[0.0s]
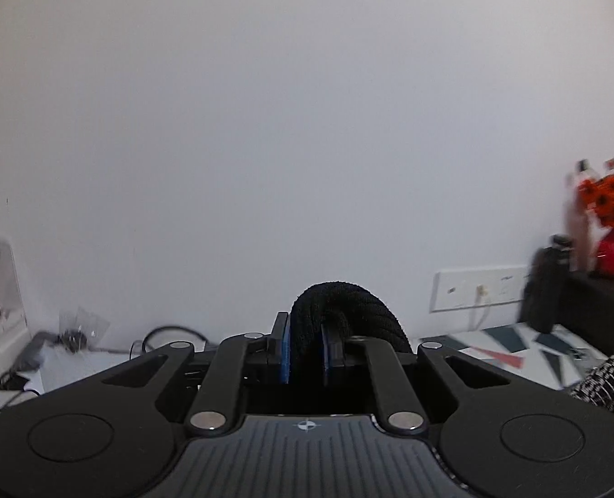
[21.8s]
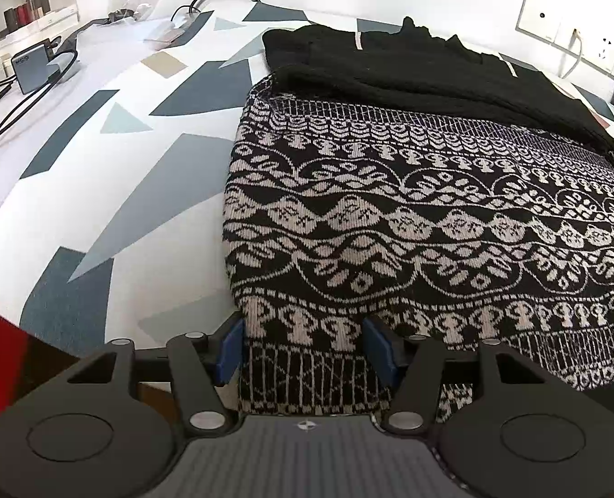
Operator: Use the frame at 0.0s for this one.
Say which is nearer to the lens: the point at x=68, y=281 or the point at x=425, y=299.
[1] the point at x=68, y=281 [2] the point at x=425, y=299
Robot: 1
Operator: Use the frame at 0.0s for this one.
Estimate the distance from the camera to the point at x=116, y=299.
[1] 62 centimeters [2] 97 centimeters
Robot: 1
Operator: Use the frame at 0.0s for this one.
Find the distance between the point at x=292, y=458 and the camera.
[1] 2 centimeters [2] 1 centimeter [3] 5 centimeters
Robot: 3
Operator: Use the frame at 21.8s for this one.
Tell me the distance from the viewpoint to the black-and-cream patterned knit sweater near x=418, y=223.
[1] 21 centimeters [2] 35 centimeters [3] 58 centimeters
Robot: 1
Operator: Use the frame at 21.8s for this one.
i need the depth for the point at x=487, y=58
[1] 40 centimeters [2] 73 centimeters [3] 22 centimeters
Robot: 1
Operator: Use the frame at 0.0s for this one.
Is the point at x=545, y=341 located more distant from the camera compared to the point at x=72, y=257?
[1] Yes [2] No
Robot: 1
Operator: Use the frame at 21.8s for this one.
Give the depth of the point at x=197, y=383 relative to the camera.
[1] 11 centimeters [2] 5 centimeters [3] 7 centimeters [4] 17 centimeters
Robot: 3
